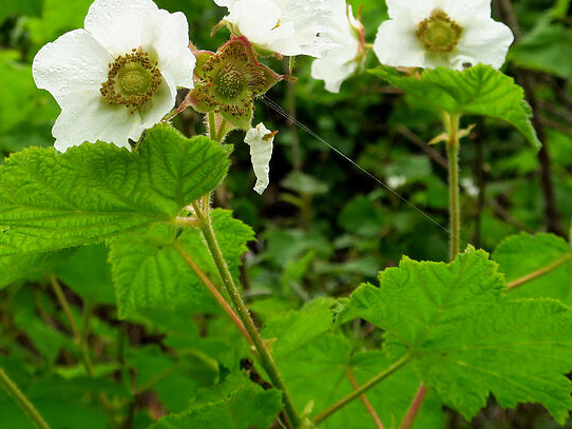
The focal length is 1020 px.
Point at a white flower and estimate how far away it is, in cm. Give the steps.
Pixel: (116, 70)
Endpoints: (55, 145), (167, 11)
Apparent size = sqrt((167 - 55)^2 + (145 - 11)^2) = 175 px
Real size ≈ 4.8 cm
Depth = focal length * real size / apparent size = 1020 * 4.8 / 175 = 28.0 cm
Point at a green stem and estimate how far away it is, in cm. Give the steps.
Pixel: (453, 180)
Endpoints: (452, 114), (454, 259)
Apparent size = sqrt((454 - 452)^2 + (259 - 114)^2) = 145 px
Real size ≈ 5.1 cm
Depth = focal length * real size / apparent size = 1020 * 5.1 / 145 = 35.9 cm
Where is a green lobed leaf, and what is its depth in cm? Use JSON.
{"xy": [40, 226], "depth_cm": 27.4}
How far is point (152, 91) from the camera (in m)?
0.276
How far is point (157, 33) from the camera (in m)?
0.271
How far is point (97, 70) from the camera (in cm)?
28.4
